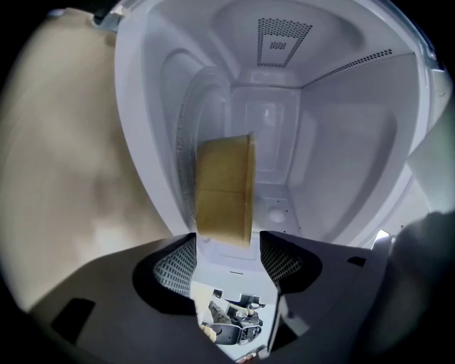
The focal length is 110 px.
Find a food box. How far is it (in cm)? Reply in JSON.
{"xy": [223, 188], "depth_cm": 7.9}
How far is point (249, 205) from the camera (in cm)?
7.5
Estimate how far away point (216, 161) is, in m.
0.08
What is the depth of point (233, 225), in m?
0.08
